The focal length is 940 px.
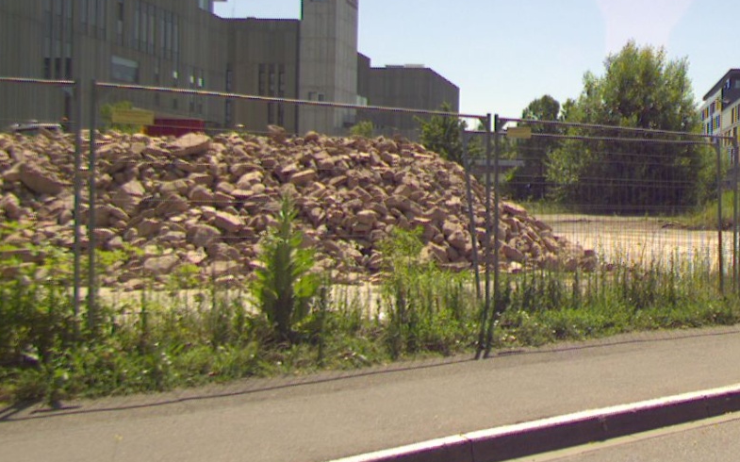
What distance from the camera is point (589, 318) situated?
869 centimetres

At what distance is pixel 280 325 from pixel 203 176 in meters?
8.28

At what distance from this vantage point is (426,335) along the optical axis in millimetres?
7967

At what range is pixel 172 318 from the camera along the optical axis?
7335 millimetres

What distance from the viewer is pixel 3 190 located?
1535 cm

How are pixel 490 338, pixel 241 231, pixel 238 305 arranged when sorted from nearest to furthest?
pixel 238 305 < pixel 490 338 < pixel 241 231

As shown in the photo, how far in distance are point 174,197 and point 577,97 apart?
39.3 meters

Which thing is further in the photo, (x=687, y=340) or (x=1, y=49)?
(x=1, y=49)

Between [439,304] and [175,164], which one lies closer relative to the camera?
[439,304]

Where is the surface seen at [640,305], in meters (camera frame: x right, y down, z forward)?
(2.81, 0.76, 9.46)

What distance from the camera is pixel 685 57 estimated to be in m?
47.7

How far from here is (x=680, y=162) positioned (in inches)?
1763

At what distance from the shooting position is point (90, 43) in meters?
78.9

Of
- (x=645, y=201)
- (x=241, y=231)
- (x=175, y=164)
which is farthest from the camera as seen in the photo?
(x=645, y=201)

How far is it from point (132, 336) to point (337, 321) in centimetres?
156

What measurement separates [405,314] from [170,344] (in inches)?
80.9

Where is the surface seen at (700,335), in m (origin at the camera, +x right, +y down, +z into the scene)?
(3.18, 0.99, 8.68)

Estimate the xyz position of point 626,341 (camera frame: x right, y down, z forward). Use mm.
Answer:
(2313, 978, 8258)

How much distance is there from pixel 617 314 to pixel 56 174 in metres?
9.72

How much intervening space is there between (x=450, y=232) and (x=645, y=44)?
3756 centimetres

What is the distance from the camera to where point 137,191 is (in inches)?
601

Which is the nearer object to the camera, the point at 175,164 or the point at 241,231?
the point at 241,231

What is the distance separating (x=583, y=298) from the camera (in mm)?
9257
